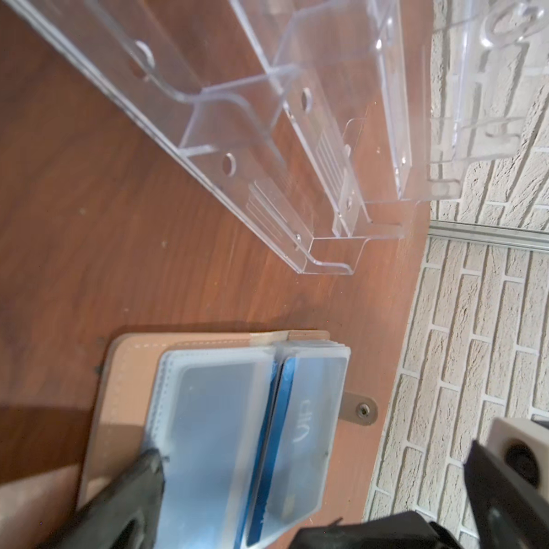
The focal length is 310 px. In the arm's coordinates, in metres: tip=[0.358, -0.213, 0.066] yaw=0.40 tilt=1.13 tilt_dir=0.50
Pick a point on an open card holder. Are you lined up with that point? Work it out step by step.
Open card holder: at (127, 381)
Spot straight below the gripper: (210, 411)
Error right in the picture ≈ -0.020 m
Error up in the picture ≈ 0.025 m
Picture right, in the arm's axes = (cos(yaw), sin(yaw)) = (cos(0.40), sin(0.40)) = (0.921, 0.389)
Picture up, in the arm's axes = (-sin(yaw), cos(yaw)) = (-0.389, 0.921)
Move = error right × picture right + error up × picture up = -0.020 × (0.921, 0.389) + 0.025 × (-0.389, 0.921) = (-0.028, 0.015) m
New position = tip + move = (0.358, -0.213) + (-0.028, 0.015) = (0.330, -0.198) m
Distance to move = √((-0.028)² + 0.015²) = 0.032 m
Lined up (within 0.02 m)? 0.032 ≥ 0.02, so no
